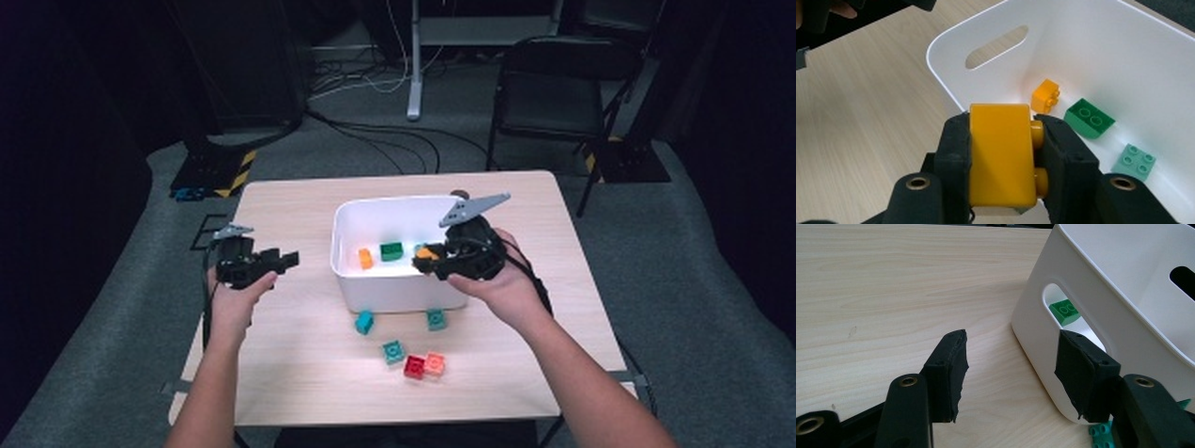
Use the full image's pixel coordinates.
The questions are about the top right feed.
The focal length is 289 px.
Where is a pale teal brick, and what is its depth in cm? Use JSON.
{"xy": [1134, 161], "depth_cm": 30.0}
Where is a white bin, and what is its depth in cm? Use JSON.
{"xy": [1163, 45], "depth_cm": 24.7}
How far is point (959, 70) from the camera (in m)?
0.292
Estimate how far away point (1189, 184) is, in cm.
28.5
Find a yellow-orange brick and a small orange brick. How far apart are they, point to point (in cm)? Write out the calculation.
Yellow-orange brick: pixel (1000, 157), depth ≈ 9.1 cm
Small orange brick: pixel (1046, 95), depth ≈ 34.4 cm
Gap in the image plane ≈ 8.3 cm
Depth gap = 34.4 − 9.1 = 25.3 cm
Total distance = √(gap in the image plane² + depth gap²) = √(8.3² + 25.3²) = 26.6 cm
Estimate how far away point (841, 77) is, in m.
0.441
